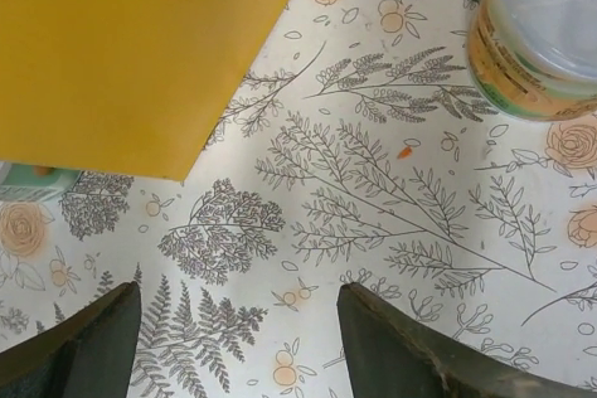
Tell me whether the pale-lidded can @ column 556, row 30 is left or right of the end effector. Right.
